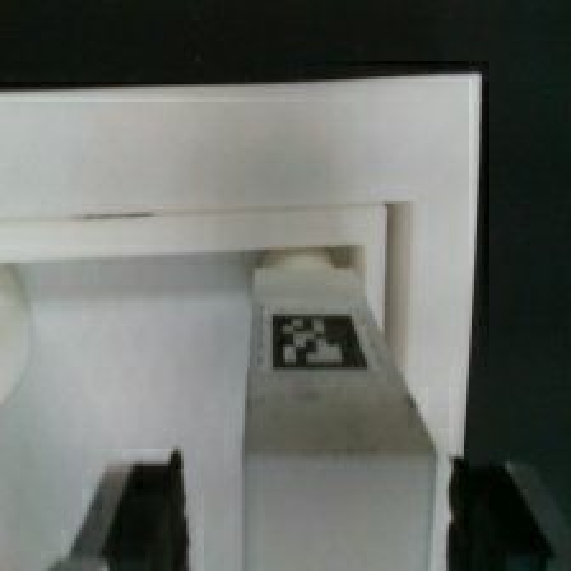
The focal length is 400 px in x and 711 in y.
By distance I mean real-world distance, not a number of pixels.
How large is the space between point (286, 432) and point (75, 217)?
8.4cm

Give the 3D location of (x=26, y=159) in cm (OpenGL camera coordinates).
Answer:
(-7.6, 2.0, -11.7)

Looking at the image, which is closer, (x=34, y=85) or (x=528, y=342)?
(x=34, y=85)

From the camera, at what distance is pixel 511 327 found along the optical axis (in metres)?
0.163

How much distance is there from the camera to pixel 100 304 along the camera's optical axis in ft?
0.492

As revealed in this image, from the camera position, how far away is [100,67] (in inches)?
5.46

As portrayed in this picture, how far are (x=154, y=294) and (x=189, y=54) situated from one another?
5.1cm

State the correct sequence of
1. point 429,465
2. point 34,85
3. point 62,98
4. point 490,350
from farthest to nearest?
1. point 490,350
2. point 34,85
3. point 62,98
4. point 429,465

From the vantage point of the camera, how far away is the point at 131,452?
0.523 feet

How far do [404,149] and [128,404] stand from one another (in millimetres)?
114

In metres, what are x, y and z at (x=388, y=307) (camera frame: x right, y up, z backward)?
(0.034, -0.005, -0.136)

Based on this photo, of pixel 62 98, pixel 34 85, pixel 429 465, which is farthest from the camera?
pixel 34 85

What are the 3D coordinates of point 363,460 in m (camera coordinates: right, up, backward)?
(0.012, -0.017, -0.068)

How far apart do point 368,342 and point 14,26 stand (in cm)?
13.2

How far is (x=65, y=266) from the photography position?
147mm

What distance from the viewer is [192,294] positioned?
152 mm

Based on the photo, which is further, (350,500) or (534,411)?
(534,411)

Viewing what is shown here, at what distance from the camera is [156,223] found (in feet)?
0.400

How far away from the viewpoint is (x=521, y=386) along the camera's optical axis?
0.546 ft

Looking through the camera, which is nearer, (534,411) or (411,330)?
(411,330)

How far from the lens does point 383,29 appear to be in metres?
0.144

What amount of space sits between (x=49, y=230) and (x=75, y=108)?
2.3cm

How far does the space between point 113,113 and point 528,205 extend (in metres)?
0.149
